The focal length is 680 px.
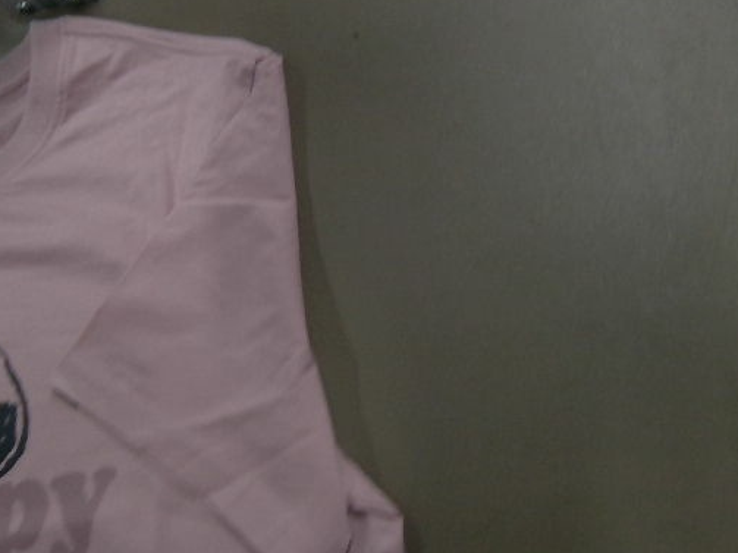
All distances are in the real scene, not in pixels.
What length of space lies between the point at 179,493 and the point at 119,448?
4.1 centimetres

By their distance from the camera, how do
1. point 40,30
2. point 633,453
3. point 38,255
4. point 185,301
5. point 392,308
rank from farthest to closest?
point 40,30 → point 38,255 → point 185,301 → point 392,308 → point 633,453

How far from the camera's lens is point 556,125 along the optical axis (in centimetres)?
32.9

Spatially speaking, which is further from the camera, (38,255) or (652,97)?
(38,255)

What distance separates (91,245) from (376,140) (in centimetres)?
16.7

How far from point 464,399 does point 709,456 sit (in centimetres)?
10.5

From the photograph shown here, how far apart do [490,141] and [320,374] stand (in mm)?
143

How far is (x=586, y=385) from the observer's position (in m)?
0.297

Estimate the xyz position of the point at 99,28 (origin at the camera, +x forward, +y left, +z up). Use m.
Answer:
(0.405, 0.158, 0.146)

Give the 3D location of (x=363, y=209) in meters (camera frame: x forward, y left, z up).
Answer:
(0.345, 0.003, 0.034)

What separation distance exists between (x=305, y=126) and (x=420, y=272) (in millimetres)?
105

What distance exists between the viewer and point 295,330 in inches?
13.30

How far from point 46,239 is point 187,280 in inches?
3.63

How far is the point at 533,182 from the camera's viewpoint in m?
0.325

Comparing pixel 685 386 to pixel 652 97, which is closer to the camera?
pixel 685 386

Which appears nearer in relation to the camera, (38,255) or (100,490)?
(100,490)

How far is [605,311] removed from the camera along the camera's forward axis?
0.991 feet

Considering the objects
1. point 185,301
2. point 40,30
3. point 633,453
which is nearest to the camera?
point 633,453

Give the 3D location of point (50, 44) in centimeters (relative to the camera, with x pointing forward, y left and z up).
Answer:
(40.7, 18.7, 13.7)

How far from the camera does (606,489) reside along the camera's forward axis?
28.5 centimetres

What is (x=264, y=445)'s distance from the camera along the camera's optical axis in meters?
0.328

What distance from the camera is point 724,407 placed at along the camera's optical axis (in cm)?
28.0

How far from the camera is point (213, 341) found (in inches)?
13.72
